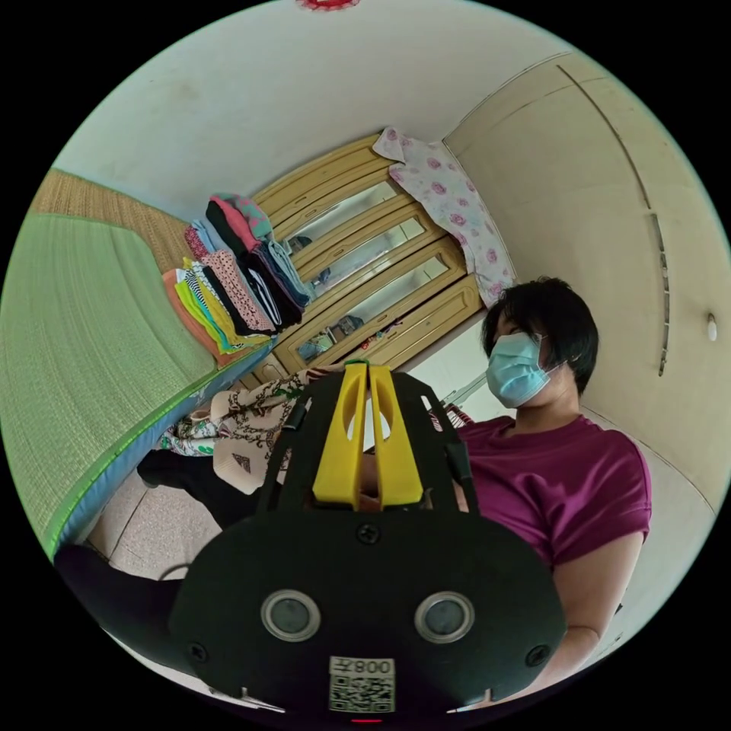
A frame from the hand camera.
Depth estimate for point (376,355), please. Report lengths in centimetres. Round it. 216 centimetres.
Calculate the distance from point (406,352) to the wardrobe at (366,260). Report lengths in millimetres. 1035 millimetres.
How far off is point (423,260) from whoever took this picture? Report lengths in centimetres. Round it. 197 centimetres.
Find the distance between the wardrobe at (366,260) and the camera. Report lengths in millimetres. 1920 millimetres.
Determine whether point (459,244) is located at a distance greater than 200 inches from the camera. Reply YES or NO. NO.
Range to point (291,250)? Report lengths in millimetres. 1701 millimetres.
